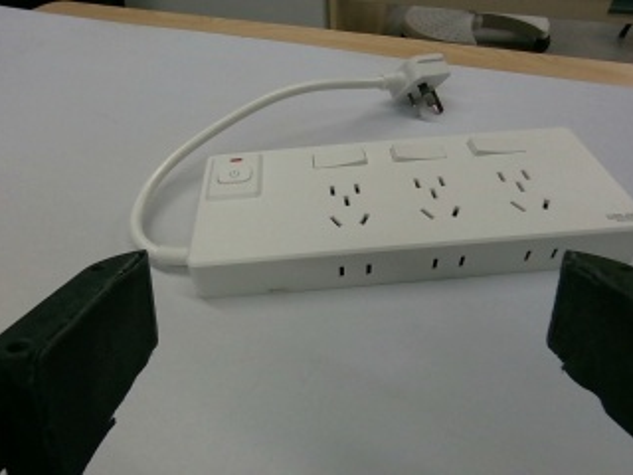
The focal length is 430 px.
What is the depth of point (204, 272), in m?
0.196
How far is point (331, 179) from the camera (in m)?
0.229
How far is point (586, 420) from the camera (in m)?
0.157
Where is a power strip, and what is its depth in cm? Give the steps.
Pixel: (461, 204)
Edges: (193, 227), (623, 192)
Size in the image = sqrt((623 - 193)^2 + (227 - 192)^2) = 431 px
Actual size: about 21.0 cm
Distance from the camera = focal length * actual size / size in the image = 430 * 21.0 / 431 = 21.0 cm
